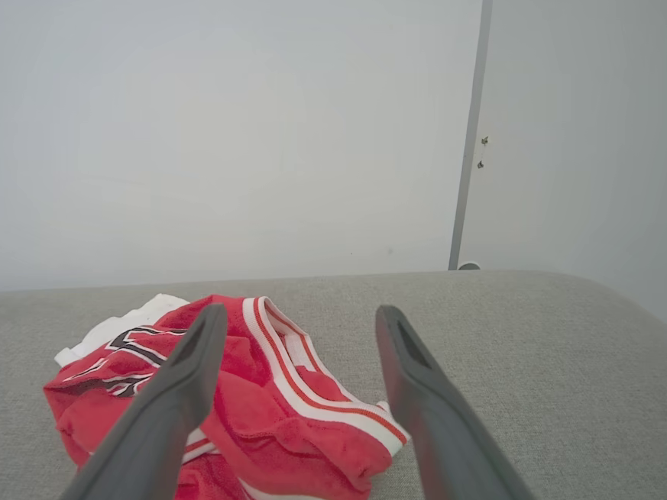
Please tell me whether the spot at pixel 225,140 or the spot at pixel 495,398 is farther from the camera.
The spot at pixel 225,140 is farther.
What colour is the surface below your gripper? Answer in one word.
Grey
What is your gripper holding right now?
Nothing
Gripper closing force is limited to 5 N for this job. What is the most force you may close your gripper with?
5 N
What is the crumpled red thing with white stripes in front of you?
A piece of clothing or fabric
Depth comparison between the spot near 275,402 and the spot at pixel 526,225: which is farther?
Looks like the spot at pixel 526,225.
